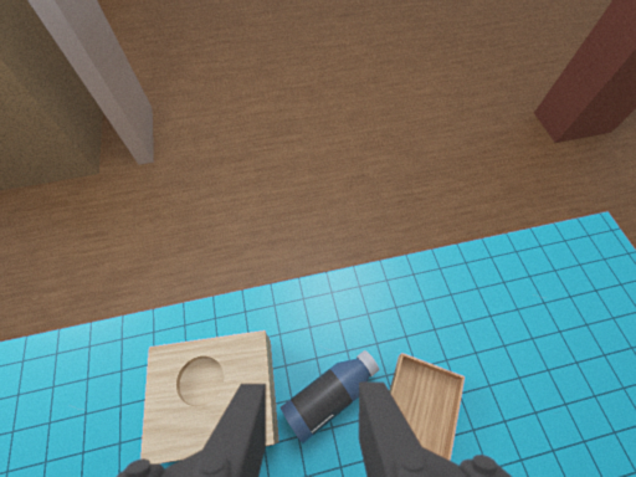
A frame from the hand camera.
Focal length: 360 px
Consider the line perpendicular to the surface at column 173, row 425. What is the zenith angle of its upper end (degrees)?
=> 0
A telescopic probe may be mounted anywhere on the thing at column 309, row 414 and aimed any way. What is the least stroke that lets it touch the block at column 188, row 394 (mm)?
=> 7
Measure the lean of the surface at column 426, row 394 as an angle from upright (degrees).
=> 90
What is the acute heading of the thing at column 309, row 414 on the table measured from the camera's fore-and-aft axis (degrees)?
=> 53
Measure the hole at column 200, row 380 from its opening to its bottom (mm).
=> 13
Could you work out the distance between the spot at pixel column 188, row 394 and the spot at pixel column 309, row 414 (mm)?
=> 143
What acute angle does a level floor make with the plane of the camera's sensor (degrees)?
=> 28
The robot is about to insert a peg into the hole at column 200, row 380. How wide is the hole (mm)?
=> 54
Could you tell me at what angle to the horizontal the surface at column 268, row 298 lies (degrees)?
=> 0
